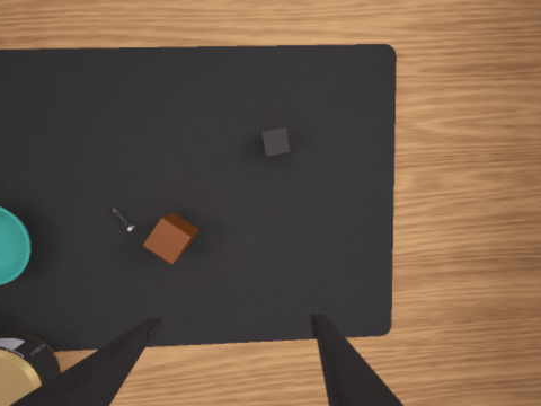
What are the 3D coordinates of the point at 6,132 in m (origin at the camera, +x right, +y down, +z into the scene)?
(-0.249, -0.066, 0.299)

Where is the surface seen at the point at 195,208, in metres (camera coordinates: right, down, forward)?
(-0.074, 0.005, 0.307)

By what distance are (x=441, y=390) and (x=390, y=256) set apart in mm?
170

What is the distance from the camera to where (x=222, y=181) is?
0.304 metres

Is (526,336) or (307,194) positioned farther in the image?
(526,336)

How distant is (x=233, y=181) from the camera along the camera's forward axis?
0.304 metres

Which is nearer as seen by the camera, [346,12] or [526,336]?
[346,12]

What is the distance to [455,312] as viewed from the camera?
32.4cm

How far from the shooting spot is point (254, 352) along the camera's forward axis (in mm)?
329

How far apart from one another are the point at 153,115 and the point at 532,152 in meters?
0.381

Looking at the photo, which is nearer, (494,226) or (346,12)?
(346,12)

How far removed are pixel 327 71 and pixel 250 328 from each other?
0.271 m

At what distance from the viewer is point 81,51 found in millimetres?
289

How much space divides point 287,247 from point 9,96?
0.981 feet

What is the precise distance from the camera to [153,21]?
289 millimetres

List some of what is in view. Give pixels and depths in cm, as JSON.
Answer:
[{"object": "can", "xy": [2, 371], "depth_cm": 29.1}, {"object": "bolt", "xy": [123, 220], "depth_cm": 30.4}, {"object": "block", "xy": [170, 237], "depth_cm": 27.9}]

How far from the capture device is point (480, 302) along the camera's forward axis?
32.2cm

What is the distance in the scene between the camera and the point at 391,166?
0.991 feet
